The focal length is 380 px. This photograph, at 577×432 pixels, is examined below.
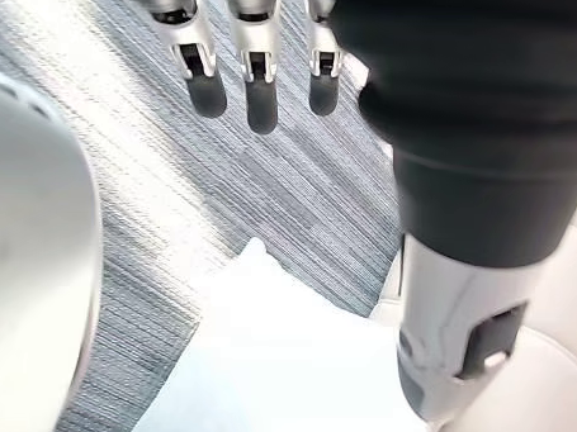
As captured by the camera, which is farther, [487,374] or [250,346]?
[250,346]

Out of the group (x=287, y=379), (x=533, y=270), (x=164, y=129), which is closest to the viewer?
(x=533, y=270)

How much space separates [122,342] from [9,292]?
0.448m

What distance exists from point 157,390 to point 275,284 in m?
0.219

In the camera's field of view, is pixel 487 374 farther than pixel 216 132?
No

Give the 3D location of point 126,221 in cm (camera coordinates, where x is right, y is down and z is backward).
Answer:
(-22.8, 0.5, -56.8)

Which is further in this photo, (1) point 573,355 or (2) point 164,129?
(2) point 164,129

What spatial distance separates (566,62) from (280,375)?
483 mm

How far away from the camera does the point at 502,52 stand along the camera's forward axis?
4.6 cm

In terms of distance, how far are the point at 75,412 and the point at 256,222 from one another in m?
0.352

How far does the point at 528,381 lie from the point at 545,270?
15.9 cm

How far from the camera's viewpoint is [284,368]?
482 mm

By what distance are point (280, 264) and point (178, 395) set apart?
25.6cm

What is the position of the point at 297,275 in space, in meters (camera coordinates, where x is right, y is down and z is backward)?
(0.017, 0.107, -0.708)

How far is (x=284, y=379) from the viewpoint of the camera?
1.552 feet

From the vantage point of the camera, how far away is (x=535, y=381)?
463 millimetres

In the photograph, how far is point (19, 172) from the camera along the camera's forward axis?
0.556ft

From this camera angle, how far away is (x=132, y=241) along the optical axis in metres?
0.571

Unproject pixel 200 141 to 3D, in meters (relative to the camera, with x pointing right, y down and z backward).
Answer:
(-0.141, -0.123, -0.630)

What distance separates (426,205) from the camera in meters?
0.065

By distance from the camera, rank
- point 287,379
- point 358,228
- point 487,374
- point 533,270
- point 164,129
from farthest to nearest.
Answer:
1. point 358,228
2. point 164,129
3. point 287,379
4. point 487,374
5. point 533,270

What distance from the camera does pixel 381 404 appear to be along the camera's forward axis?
0.435 meters

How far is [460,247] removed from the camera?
6.6 centimetres
